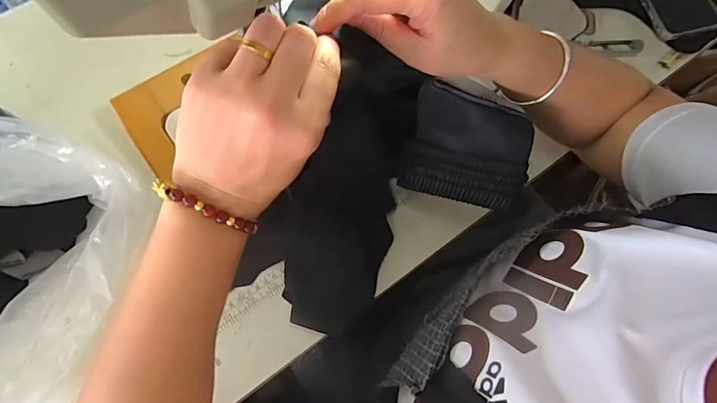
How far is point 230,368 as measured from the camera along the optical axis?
38.4 centimetres

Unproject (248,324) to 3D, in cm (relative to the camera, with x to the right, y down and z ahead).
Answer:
(-10.8, 12.1, 39.6)

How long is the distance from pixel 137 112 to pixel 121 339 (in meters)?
0.273

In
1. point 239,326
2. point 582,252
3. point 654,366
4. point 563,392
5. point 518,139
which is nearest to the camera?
point 654,366

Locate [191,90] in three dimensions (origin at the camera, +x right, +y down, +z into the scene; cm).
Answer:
(-9.0, -6.0, 21.7)

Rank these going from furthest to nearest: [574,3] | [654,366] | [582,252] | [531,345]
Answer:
[574,3]
[582,252]
[531,345]
[654,366]

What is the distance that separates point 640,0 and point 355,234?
491mm

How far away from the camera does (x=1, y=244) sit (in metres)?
0.358

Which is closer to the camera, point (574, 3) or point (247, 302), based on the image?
point (247, 302)

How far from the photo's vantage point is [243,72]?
8.37 inches

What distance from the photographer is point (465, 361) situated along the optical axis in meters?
0.264

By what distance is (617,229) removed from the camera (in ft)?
0.925

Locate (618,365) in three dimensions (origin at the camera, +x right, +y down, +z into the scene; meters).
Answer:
(0.129, 0.082, 0.200)

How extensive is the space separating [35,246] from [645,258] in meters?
0.492

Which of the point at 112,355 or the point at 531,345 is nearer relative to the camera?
the point at 112,355

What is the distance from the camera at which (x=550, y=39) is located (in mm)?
342

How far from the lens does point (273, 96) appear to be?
0.693 feet

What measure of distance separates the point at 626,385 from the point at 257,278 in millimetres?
318

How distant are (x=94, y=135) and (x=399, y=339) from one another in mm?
440

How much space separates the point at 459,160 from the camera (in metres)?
0.354

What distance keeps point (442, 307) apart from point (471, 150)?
0.447ft

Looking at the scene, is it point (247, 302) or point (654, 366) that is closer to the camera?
point (654, 366)

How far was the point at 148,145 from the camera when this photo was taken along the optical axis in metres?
0.430
